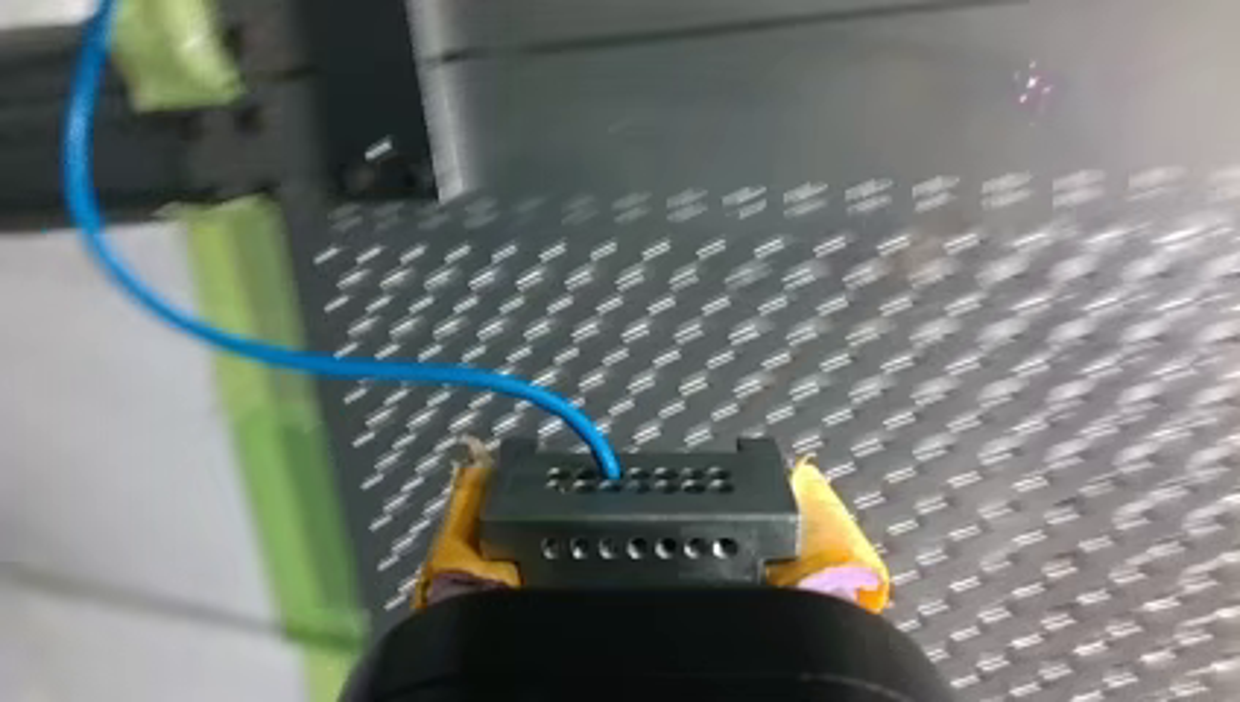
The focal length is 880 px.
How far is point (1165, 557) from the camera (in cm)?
28.3
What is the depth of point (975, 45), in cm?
25.8
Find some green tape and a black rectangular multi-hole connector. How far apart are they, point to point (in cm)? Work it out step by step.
Green tape: at (171, 51), depth ≈ 34.5 cm
Black rectangular multi-hole connector: at (691, 522), depth ≈ 11.0 cm
Offset in the image plane ≈ 23.5 cm
Depth offset = 34.5 - 11.0 = 23.5 cm
Distance = √(offset in the image plane² + depth offset²) = √(23.5² + 23.5²) = 33.2 cm
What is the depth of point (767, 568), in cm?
11.3
